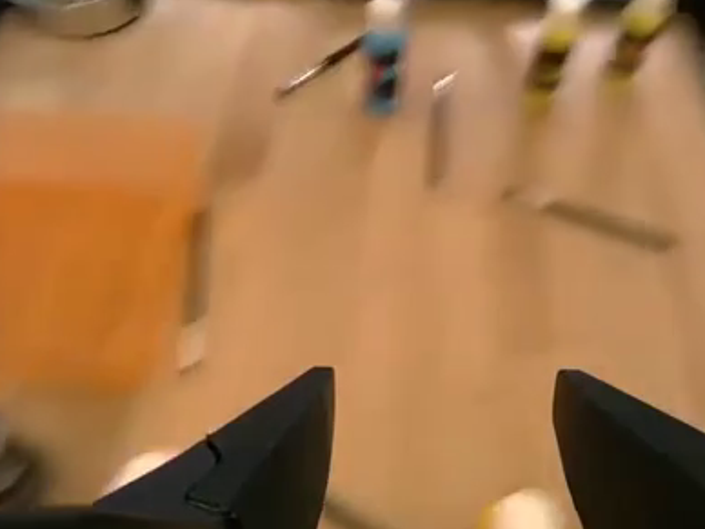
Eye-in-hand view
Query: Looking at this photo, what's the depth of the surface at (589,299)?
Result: It's roughly 0.436 meters from the lens.
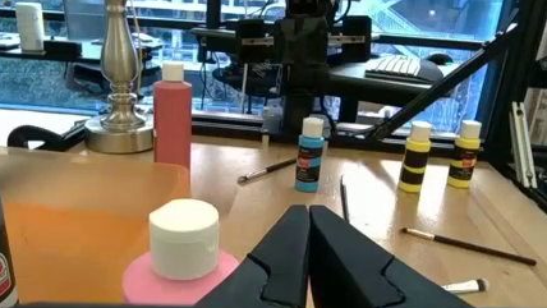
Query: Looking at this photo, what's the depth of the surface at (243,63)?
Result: It's roughly 0.606 meters from the lens.
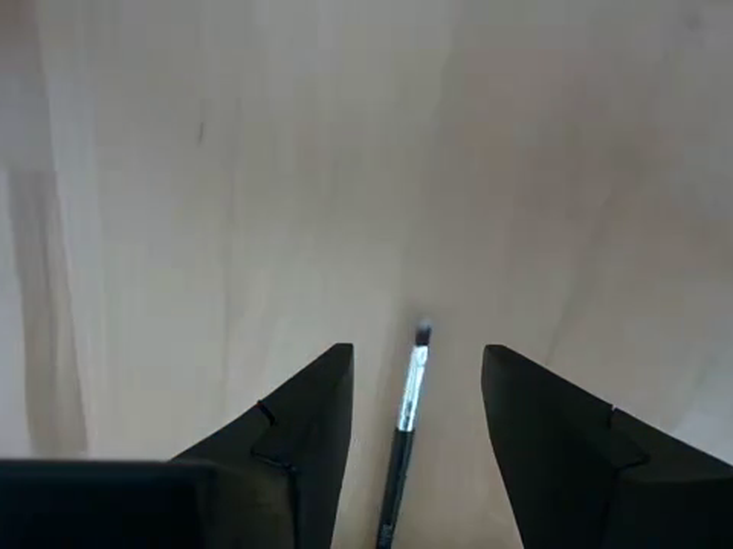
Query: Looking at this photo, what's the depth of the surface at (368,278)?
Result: It's roughly 0.137 meters from the lens.
